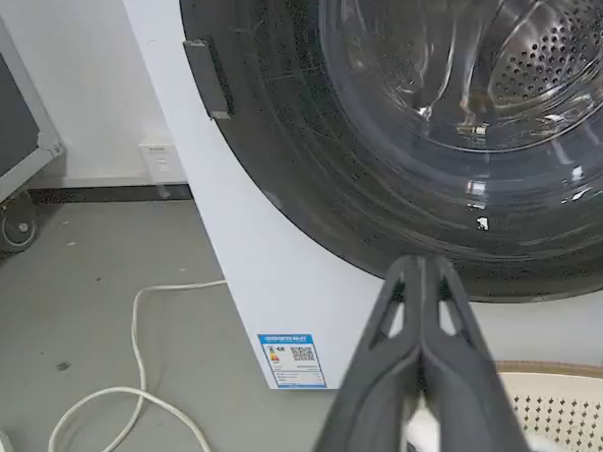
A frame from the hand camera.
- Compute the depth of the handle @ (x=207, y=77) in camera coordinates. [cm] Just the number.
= 40.3
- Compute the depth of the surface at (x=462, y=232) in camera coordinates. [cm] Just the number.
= 44.1
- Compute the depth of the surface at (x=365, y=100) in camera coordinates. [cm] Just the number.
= 44.6
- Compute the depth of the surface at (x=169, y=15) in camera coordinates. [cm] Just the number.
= 42.4
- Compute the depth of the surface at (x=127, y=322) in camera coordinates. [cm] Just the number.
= 95.0
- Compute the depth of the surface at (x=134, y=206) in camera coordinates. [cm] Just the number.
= 130.8
